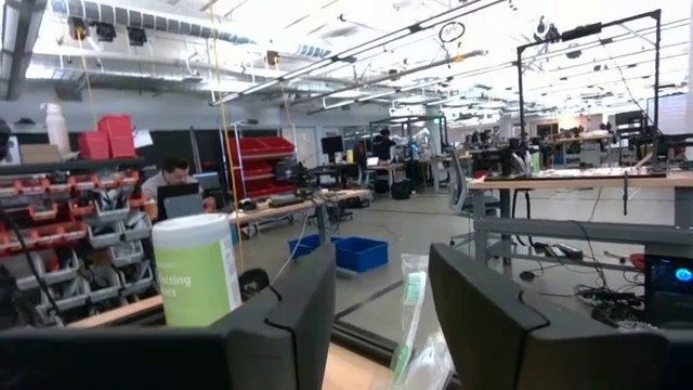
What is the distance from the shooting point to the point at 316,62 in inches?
216.86

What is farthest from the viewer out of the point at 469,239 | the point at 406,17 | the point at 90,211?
the point at 406,17

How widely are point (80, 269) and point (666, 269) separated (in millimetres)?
3139

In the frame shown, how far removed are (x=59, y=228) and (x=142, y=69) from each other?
11.097 feet

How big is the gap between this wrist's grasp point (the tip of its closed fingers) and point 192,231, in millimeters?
439

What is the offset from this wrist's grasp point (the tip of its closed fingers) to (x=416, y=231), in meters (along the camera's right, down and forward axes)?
(0.814, 0.406, 4.141)

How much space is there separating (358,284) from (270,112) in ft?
12.32

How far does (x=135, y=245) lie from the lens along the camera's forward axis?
2.07 metres

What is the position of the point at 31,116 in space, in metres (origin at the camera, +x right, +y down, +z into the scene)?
(-3.705, -0.934, 4.057)

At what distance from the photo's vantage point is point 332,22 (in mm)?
4823

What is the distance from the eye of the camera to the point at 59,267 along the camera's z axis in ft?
6.02

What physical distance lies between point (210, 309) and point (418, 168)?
5894 millimetres

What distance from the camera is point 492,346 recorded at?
69mm

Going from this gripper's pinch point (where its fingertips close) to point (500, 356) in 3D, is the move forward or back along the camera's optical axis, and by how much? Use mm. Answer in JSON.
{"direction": "back", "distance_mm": 43}

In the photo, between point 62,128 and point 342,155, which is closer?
point 62,128

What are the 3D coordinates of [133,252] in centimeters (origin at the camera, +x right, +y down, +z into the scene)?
(-127.7, 33.7, 206.6)

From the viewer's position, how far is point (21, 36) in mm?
3316

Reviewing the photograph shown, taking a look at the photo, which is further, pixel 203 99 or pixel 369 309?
pixel 203 99

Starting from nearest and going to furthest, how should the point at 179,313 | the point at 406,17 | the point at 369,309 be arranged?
the point at 179,313 < the point at 369,309 < the point at 406,17

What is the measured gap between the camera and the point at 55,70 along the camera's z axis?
405.6 cm

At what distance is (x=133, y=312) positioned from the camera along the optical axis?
2.277ft

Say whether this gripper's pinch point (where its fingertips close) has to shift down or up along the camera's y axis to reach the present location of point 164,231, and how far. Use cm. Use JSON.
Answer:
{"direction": "down", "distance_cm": 3.0}

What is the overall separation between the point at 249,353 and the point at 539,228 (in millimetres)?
2762

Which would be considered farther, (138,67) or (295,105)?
(295,105)

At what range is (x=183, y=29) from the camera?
400.3cm

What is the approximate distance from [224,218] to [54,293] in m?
1.92

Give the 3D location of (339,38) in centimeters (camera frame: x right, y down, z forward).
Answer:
(-13.6, -240.4, 531.4)
